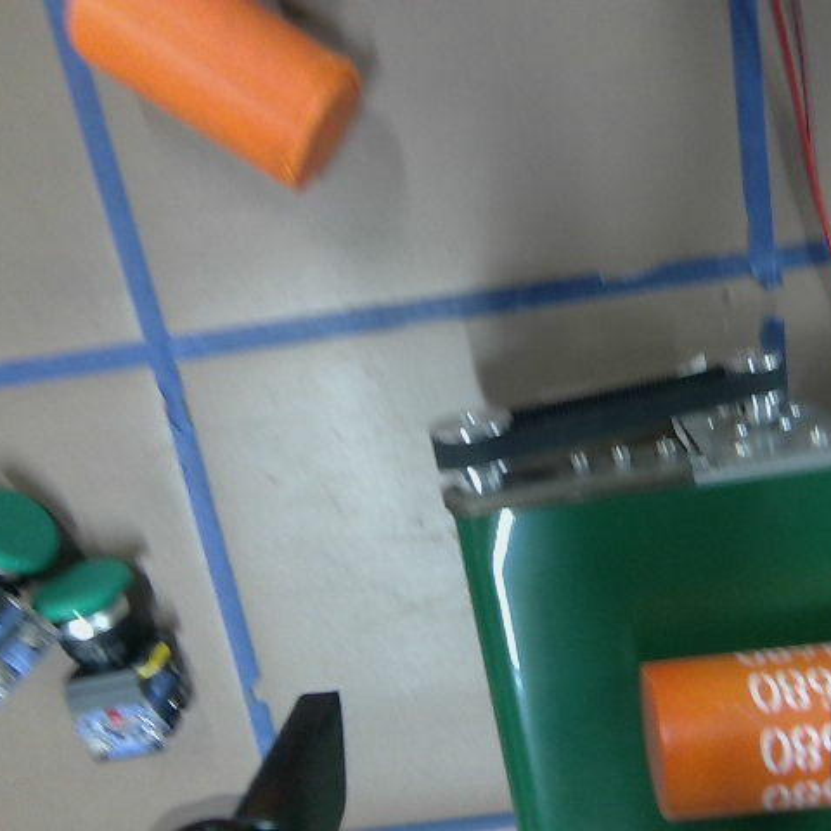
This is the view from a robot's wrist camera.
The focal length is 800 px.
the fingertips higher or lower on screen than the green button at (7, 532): lower
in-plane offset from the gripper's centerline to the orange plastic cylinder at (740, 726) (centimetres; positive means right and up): [5.3, -4.3]
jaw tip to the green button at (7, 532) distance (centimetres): 26.4
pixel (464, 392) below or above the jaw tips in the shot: above
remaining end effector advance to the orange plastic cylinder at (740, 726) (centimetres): 7.6
